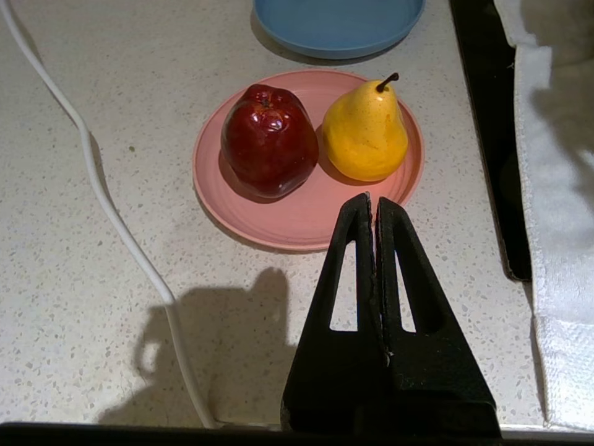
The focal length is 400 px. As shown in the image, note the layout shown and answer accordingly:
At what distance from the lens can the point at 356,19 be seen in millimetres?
454

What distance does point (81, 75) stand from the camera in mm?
457

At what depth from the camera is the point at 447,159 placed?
1.130ft

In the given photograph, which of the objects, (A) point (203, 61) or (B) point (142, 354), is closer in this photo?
(B) point (142, 354)

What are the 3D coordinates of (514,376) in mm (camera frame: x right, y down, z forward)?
(144, 102, 253)

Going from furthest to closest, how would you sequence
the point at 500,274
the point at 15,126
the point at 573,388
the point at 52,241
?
1. the point at 15,126
2. the point at 52,241
3. the point at 500,274
4. the point at 573,388

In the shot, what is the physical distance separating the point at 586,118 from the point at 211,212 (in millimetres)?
339

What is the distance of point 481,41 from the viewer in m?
0.412

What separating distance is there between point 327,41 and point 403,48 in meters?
0.083

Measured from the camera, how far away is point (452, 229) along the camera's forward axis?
1.021 feet

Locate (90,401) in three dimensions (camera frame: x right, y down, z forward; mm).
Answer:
(-138, 120, 280)

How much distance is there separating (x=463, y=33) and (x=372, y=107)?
213mm

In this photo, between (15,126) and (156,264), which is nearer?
(156,264)

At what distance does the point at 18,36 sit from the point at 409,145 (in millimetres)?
480

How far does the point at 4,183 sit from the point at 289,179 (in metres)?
0.275

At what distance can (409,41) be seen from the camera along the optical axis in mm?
432

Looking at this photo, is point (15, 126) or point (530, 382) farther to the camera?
point (15, 126)

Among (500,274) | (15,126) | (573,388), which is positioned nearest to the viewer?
(573,388)

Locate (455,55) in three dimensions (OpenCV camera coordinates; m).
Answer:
(0.168, -0.177, 0.413)

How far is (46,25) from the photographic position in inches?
20.11

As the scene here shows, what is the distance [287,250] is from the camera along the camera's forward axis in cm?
32.3

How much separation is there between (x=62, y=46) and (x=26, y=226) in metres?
0.243

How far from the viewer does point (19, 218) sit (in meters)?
0.367
